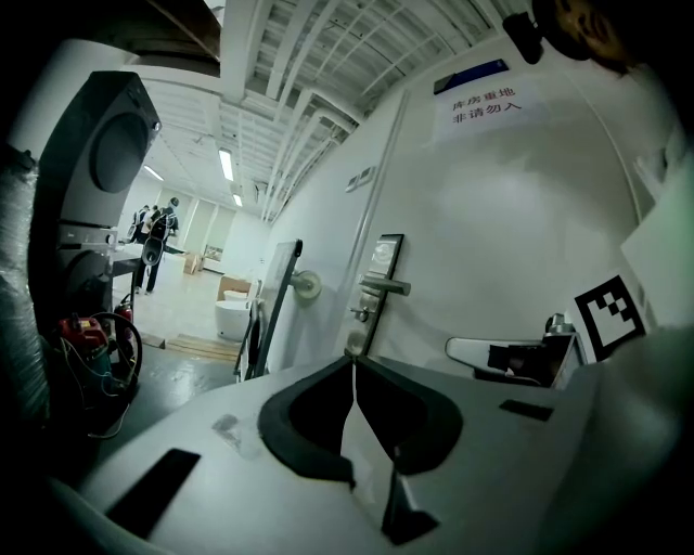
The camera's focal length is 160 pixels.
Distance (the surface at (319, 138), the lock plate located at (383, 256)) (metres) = 1.989
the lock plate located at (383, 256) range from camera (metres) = 0.384
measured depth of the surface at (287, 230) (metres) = 2.088
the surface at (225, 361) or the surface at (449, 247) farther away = surface at (225, 361)
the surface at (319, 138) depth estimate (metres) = 1.543
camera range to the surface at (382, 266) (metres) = 0.378
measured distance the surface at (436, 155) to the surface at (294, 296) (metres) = 1.002
